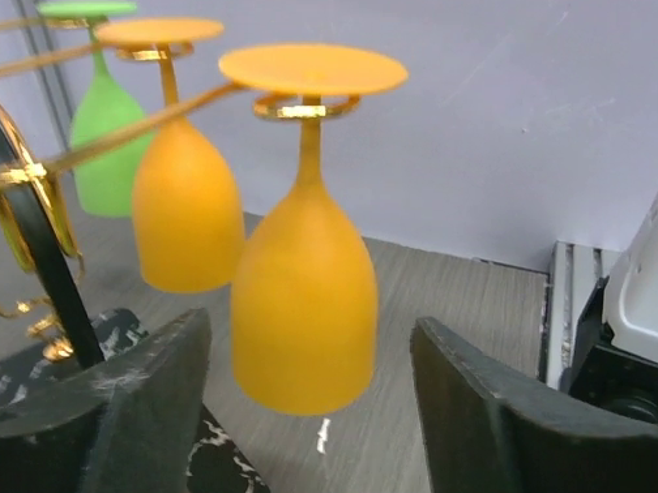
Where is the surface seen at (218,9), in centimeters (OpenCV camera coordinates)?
(-13.2, -28.4, 61.7)

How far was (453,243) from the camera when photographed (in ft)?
2.17

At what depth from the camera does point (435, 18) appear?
53.6 cm

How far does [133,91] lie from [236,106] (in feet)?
0.55

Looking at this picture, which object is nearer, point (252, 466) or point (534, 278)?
point (252, 466)

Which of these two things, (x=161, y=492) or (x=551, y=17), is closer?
(x=161, y=492)

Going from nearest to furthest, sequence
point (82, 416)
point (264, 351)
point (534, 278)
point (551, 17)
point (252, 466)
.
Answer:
point (82, 416)
point (264, 351)
point (252, 466)
point (551, 17)
point (534, 278)

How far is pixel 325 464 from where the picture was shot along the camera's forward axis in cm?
37.7

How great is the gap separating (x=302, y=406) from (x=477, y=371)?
170mm

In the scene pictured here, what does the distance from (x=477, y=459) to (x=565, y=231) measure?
1.880 feet

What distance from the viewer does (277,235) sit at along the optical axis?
23.1cm

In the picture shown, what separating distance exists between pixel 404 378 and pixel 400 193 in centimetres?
27.9

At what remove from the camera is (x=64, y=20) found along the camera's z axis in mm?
379

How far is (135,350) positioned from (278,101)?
120 millimetres

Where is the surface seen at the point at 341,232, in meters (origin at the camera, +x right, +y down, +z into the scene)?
(0.005, -0.006, 0.233)

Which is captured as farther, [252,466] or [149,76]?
[149,76]

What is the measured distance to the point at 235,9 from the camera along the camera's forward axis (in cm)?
60.9

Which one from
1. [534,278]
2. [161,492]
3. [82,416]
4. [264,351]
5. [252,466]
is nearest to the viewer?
[82,416]

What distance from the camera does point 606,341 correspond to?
0.27m

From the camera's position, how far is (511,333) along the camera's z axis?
0.49m

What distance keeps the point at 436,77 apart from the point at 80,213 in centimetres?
48.8

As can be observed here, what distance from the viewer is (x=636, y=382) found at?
0.27 metres

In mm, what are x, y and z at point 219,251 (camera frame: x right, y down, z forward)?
(-78, 3, 363)
